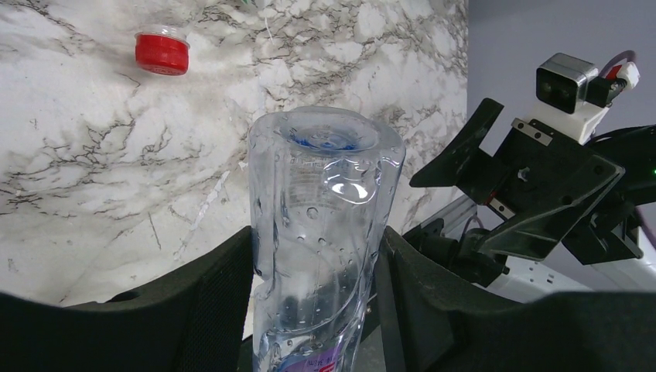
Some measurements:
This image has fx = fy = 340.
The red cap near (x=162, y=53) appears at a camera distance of 8.4 inches.
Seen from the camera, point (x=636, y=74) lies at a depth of 10.9 inches.
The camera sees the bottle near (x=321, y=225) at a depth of 4.6 inches.
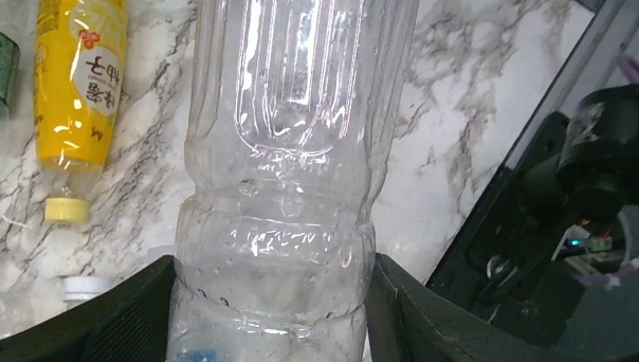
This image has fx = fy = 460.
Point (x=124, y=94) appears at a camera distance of 15.9 inches.
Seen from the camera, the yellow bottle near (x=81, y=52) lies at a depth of 13.5 inches.
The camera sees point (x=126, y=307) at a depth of 3.8 inches.
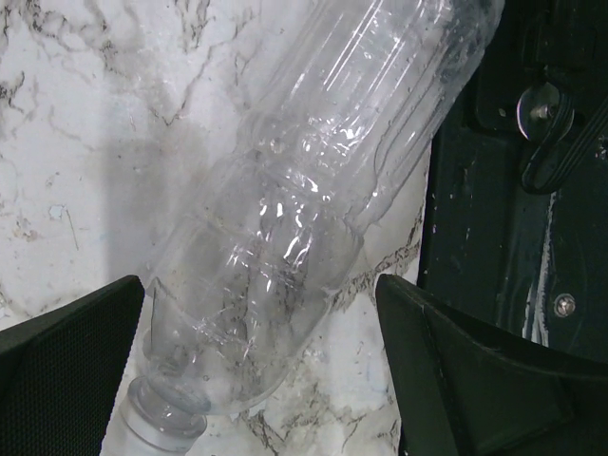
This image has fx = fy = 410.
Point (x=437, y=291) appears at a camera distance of 8.1 inches.
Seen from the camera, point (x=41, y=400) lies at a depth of 3.2 inches.
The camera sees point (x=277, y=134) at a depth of 7.2 inches.
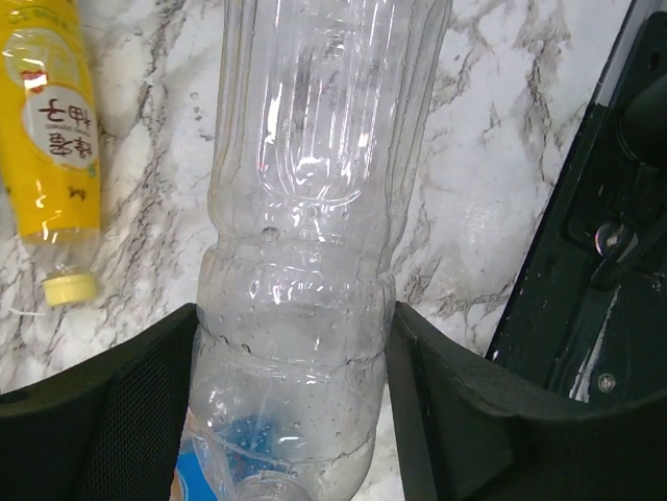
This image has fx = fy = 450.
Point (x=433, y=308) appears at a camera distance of 12.5 inches.
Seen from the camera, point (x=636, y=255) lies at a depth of 12.3 inches.
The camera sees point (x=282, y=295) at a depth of 4.7 inches.
